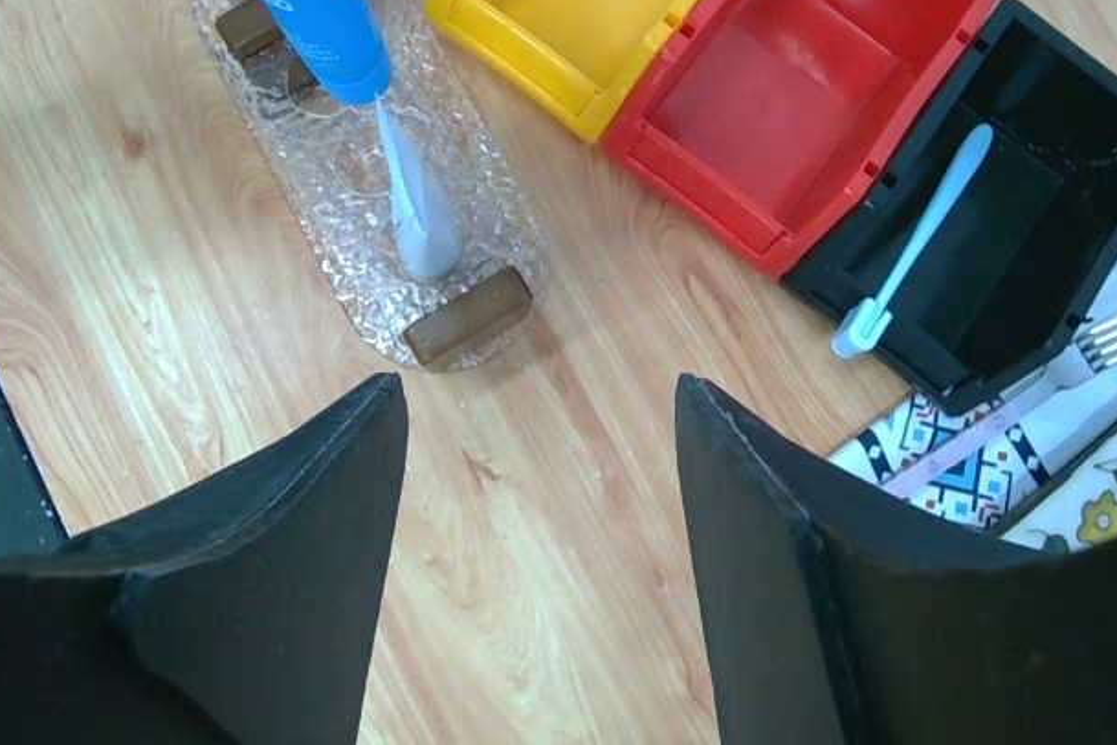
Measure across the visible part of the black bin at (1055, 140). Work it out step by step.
True size ≈ 18.6 cm
Edge pixels: (886, 359), (1111, 74)
Size in pixels = √((1111 - 886)² + (359 - 74)²) = 363 px
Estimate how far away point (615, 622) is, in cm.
41.6
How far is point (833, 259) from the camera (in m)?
0.404
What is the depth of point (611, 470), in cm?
42.8
